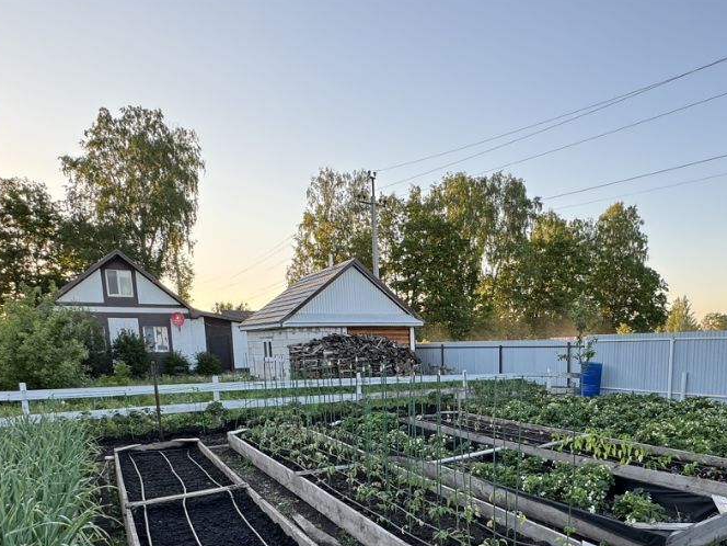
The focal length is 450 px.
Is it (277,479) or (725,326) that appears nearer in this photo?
(277,479)

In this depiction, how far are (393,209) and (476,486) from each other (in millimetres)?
23388

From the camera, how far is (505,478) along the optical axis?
419cm

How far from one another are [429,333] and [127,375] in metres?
14.6

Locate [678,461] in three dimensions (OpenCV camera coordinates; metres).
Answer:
(3.65, 2.17, 4.40)

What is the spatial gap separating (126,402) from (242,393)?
2.71 metres

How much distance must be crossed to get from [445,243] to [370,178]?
5336 mm

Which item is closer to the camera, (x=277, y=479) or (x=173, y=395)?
(x=277, y=479)

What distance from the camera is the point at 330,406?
25.8ft

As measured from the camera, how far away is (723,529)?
9.58 ft

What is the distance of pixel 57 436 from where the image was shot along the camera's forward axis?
17.4ft

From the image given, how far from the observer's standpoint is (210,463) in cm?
670

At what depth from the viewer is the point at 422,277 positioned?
2475 cm

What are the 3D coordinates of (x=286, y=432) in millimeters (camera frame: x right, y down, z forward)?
(-968, 2307, 6714)

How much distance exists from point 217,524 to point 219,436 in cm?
437

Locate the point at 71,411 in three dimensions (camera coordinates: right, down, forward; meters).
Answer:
(-4.68, 2.39, 8.76)

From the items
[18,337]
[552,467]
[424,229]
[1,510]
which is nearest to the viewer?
[1,510]

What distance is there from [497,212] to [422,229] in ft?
16.6

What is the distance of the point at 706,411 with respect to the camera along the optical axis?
655 cm

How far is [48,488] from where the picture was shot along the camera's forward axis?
140 inches

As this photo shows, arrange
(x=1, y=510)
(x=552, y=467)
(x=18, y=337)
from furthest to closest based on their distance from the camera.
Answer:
(x=18, y=337), (x=552, y=467), (x=1, y=510)

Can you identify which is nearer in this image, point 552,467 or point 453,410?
point 552,467

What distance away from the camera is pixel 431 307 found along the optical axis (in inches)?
975
